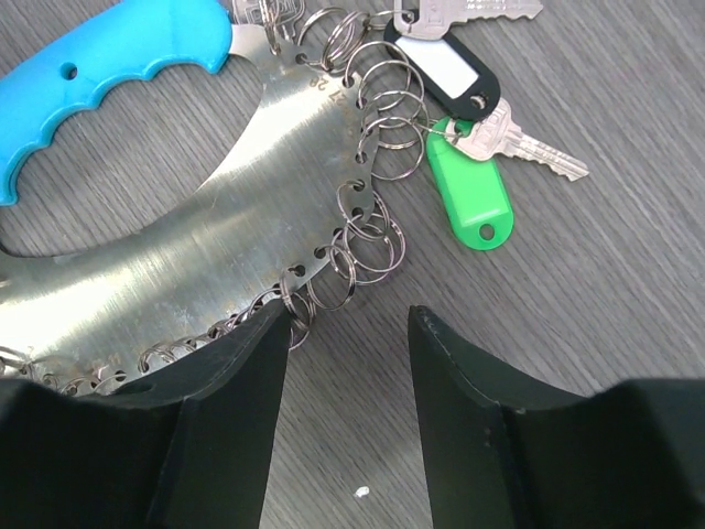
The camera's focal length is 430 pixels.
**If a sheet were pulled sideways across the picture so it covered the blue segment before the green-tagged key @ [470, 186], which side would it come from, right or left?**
left

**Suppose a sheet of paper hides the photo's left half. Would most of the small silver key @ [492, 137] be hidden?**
no

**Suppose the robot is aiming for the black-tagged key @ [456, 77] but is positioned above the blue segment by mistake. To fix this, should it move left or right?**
right

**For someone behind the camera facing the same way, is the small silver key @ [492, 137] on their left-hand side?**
no

